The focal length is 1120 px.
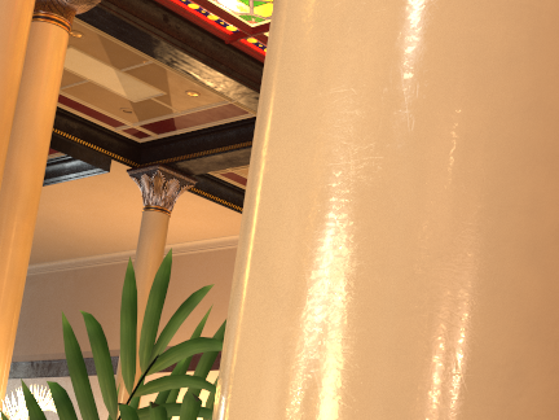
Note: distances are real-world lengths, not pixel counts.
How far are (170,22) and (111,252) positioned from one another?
35.0 feet

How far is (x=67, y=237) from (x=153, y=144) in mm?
6455

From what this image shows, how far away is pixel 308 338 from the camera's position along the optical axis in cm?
82

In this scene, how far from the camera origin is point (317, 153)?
34.1 inches

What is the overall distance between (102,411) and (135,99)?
844cm

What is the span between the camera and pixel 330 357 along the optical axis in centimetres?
80

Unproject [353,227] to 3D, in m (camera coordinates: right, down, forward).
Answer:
(0.05, 0.01, 0.83)

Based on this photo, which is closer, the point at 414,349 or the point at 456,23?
the point at 414,349

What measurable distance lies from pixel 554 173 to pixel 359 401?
0.22 m

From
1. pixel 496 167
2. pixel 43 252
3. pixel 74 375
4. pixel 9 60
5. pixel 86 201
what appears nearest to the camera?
pixel 496 167

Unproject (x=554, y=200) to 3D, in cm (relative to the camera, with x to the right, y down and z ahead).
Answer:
(20, -1, 82)

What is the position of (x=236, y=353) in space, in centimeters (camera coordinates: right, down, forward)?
(-3, 11, 88)

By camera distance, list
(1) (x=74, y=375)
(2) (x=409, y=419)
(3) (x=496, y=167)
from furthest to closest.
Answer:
(1) (x=74, y=375)
(3) (x=496, y=167)
(2) (x=409, y=419)

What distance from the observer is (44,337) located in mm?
22829

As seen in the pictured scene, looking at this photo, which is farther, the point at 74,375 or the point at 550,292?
the point at 74,375

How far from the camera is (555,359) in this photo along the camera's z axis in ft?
2.59

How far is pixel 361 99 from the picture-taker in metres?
0.86

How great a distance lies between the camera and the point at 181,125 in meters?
14.7

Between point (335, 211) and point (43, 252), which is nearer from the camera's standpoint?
point (335, 211)

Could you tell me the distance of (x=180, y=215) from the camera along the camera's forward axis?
18950 mm

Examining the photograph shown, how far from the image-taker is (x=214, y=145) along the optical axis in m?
14.6

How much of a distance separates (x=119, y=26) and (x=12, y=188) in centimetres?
237

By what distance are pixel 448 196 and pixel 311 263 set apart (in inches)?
4.4
